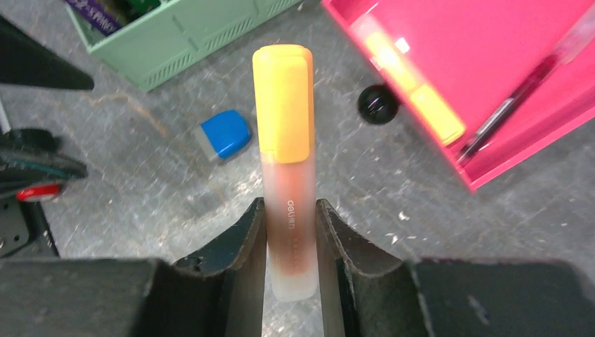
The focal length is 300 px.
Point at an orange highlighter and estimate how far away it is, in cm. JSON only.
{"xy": [281, 61], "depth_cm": 11.0}
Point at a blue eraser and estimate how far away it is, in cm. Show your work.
Pixel: (224, 135)
Edge pixels: (203, 147), (245, 122)
Size in pixels = √((245 − 203)² + (147 − 122)²) = 49 px
True size ≈ 5.2 cm
Depth = focal length × true size / size in pixels = 300 × 5.2 / 49 = 31.8 cm
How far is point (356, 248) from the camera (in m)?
0.085
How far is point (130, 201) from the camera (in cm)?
34.0
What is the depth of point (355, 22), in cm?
23.6
